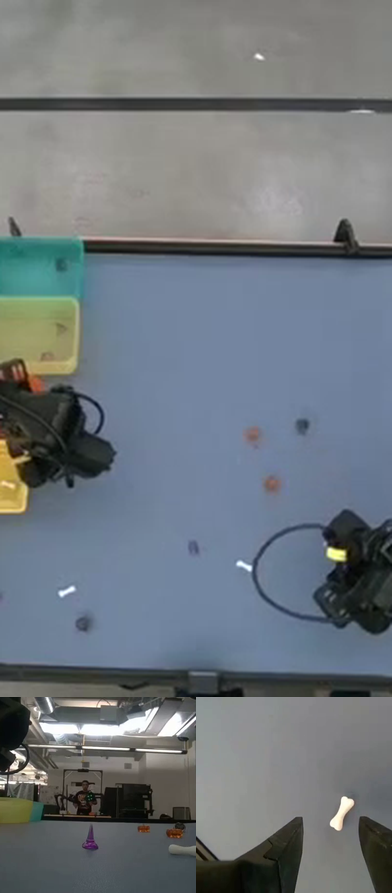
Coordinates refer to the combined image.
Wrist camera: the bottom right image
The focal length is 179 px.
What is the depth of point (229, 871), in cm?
3.5
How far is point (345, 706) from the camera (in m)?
0.119
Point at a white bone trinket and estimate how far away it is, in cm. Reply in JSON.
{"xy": [341, 812], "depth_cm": 13.5}
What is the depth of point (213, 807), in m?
0.181
